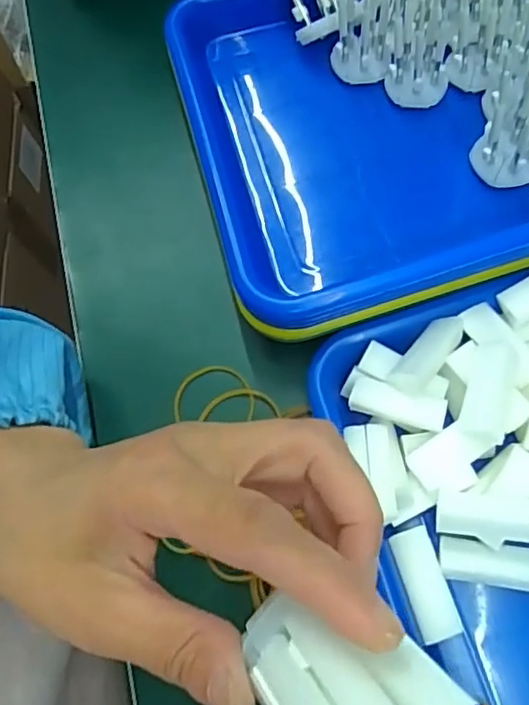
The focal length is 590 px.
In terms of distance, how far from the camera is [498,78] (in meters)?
0.34

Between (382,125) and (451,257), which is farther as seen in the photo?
(382,125)

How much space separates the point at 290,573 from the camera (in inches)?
6.19

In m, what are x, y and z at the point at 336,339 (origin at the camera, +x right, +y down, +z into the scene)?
(0.039, -0.008, 0.308)

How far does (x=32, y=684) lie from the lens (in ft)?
0.85

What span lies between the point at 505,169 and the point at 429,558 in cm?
20.9

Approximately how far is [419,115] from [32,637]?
0.33 m

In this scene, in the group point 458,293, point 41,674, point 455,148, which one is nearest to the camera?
point 41,674

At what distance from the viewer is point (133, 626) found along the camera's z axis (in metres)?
0.19

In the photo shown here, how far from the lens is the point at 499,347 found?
26.5 centimetres

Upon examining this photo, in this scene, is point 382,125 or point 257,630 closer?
point 257,630

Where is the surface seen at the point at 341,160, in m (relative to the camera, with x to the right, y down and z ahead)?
(0.048, -0.117, 0.344)

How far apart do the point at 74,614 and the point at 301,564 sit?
7.5 centimetres

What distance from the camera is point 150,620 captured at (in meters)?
0.19

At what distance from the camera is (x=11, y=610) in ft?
0.83

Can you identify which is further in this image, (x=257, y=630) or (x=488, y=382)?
(x=488, y=382)

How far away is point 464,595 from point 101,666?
17.3cm

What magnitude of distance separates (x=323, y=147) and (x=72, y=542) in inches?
10.08

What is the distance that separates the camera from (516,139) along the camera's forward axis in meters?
0.31

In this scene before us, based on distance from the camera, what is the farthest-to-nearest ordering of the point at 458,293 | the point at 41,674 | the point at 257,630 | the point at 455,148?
the point at 455,148 > the point at 458,293 > the point at 41,674 > the point at 257,630

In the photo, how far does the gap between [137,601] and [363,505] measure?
72mm

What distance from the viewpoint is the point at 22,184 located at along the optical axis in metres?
0.72

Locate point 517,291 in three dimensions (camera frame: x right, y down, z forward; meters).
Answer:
(0.133, -0.032, 0.292)
